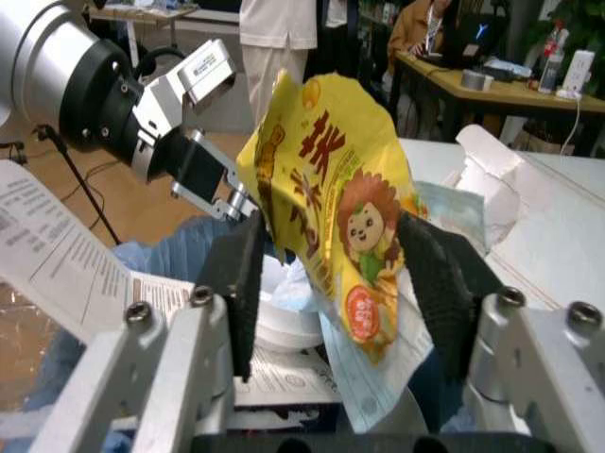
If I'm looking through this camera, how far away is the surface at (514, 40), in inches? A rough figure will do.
Roughly 100 inches

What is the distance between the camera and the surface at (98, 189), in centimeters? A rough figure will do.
Roughly 198 centimeters

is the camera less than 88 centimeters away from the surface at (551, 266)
Yes

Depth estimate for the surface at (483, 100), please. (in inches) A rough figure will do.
Roughly 55 inches

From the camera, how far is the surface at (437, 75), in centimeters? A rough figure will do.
Roughly 159 centimeters

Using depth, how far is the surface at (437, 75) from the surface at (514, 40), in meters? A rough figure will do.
Roughly 1.56 meters

